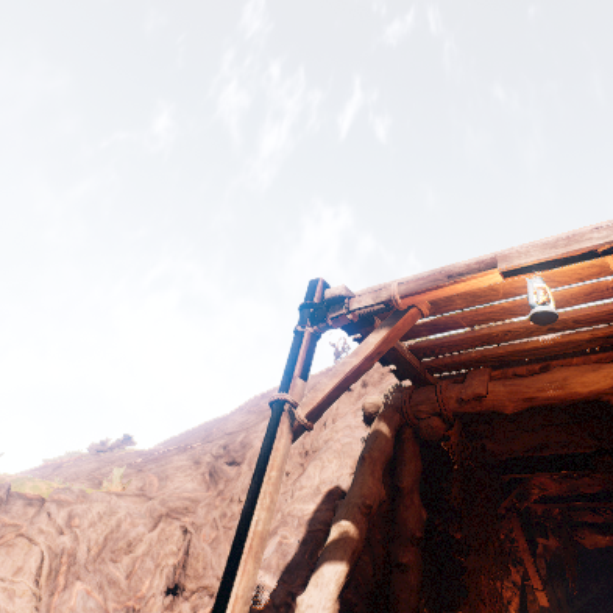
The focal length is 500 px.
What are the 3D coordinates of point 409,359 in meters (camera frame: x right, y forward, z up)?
(1.40, 6.71, -0.69)

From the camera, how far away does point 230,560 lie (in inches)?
194

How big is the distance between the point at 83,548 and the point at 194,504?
1.80 meters

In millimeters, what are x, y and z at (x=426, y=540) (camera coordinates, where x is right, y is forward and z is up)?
(1833, 7839, -3447)

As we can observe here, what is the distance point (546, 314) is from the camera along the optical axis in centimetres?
421

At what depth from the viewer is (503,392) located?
21.1ft

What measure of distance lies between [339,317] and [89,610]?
12.8 ft

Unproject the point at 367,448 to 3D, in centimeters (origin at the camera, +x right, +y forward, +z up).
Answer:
(83, 680, -183)

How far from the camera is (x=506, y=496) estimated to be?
877cm

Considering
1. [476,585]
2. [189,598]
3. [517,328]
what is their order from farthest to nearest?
[476,585], [189,598], [517,328]

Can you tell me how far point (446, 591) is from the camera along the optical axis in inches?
296

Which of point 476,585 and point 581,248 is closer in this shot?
point 581,248

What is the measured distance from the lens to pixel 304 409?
5.51m

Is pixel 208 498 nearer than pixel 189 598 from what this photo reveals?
No

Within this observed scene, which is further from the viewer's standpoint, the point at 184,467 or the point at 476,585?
the point at 184,467

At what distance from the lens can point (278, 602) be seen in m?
5.50

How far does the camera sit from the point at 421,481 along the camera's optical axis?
25.3ft

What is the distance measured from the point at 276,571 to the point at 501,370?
371 cm

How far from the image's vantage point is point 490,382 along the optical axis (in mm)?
6590

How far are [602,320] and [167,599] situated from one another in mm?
5897

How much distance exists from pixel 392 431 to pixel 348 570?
6.46 feet

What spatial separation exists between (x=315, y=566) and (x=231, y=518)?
2434 mm

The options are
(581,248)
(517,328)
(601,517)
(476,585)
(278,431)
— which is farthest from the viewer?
(601,517)
